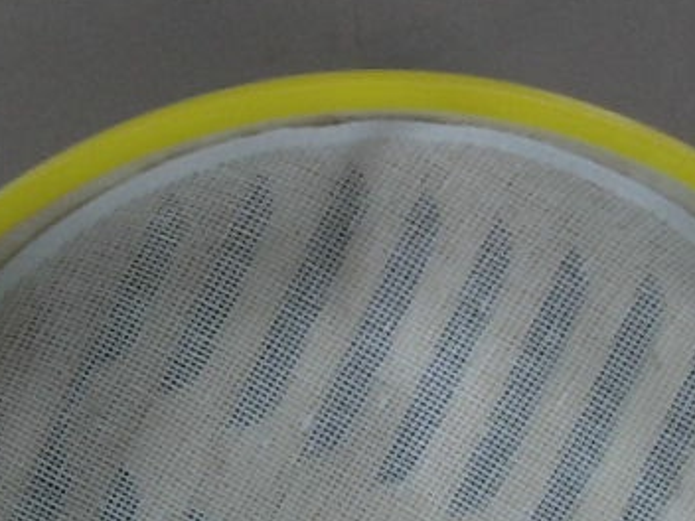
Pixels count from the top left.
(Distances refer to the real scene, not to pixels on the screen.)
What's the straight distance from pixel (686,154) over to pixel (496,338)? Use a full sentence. A string stretched from pixel (686,154) to pixel (496,338) would measure 5.2cm.
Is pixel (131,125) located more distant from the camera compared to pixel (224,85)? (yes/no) No
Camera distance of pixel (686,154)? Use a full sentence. The distance between the lens and pixel (686,154) is 14.2cm.
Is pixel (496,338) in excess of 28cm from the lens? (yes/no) No
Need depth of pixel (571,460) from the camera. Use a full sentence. The camera sees pixel (571,460) at a depth of 17.5cm.
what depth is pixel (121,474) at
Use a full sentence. Pixel (121,474) lies at roughly 17.8cm from the camera.
